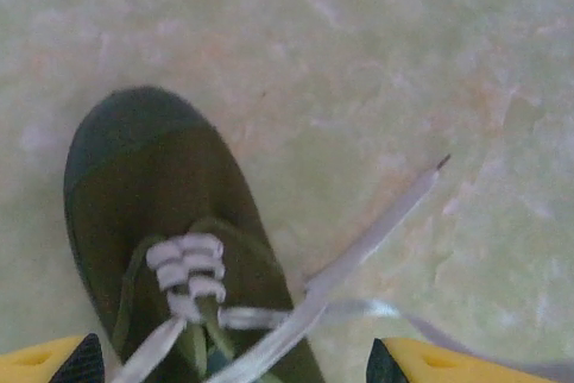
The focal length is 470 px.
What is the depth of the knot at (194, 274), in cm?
21.0
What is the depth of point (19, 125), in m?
0.28
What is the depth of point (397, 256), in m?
0.30
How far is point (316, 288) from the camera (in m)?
0.29
